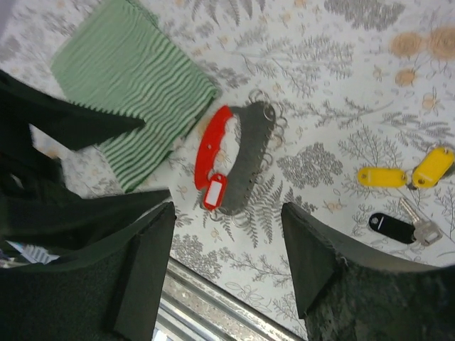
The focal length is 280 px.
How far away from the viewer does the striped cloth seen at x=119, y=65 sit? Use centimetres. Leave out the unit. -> 42.8
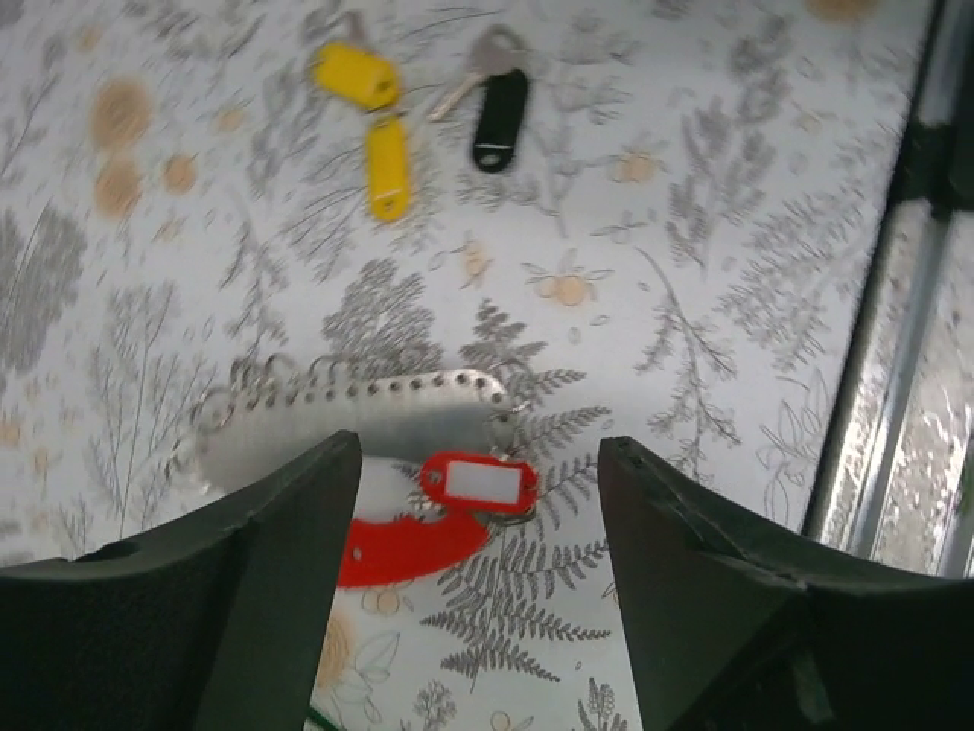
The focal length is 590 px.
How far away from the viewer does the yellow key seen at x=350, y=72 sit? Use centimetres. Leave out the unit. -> 27.3
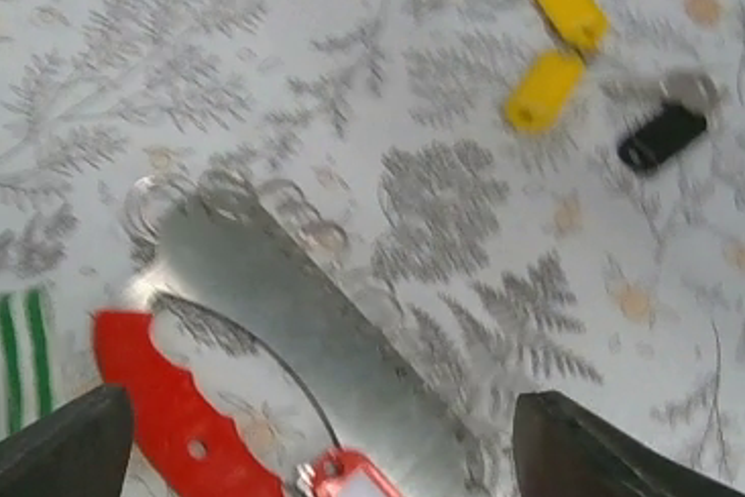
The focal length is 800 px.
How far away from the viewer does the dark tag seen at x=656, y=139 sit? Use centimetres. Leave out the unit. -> 33.8
